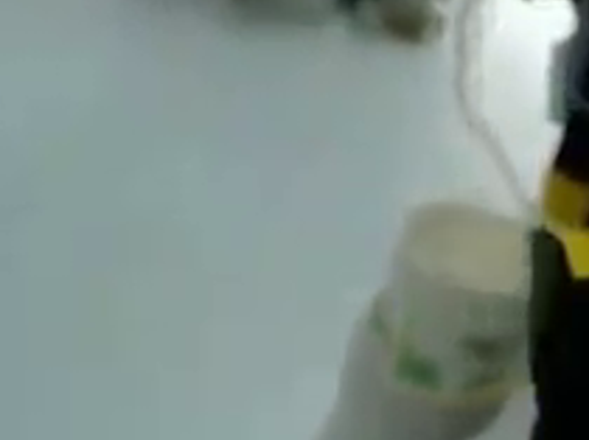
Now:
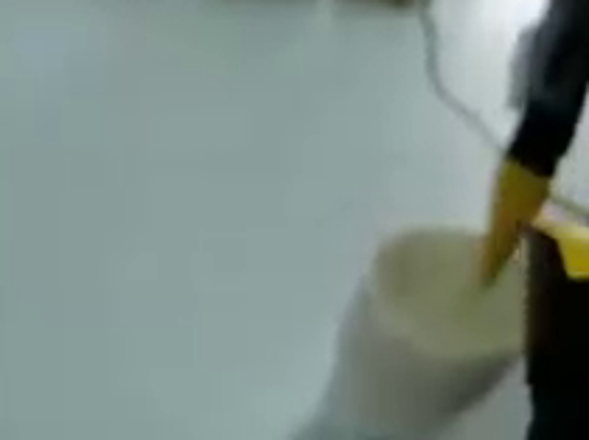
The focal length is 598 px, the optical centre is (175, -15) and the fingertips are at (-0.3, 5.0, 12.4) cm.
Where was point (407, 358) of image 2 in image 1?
[412, 386]
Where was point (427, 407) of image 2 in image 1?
[431, 438]
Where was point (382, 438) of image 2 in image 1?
out of view
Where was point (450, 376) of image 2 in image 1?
[454, 406]
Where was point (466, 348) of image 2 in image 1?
[472, 377]
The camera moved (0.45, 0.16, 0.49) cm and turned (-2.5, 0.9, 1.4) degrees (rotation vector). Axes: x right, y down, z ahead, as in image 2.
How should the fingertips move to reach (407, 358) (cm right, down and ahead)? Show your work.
Same point in image 1: (412, 386)
Lens distortion: too large to triangulate
Estimated depth ≈ 16.6 cm
Right of the camera ≈ 8.0 cm
Down from the camera ≈ 12.9 cm
From the fingertips = (right, down, depth) - fingertips = (8.0, 12.9, 16.6) - (-0.3, 5.0, 12.4) = (8.3, 7.9, 4.2) cm
Between the fingers? no
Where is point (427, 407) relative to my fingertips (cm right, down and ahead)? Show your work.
Same point in image 1: (431, 438)
Lens distortion: too large to triangulate
Estimated depth ≈ 16.7 cm
Right of the camera ≈ 9.4 cm
Down from the camera ≈ 15.8 cm
From the fingertips = (right, down, depth) - fingertips = (9.4, 15.8, 16.7) - (-0.3, 5.0, 12.4) = (9.7, 10.8, 4.3) cm
Between the fingers? no
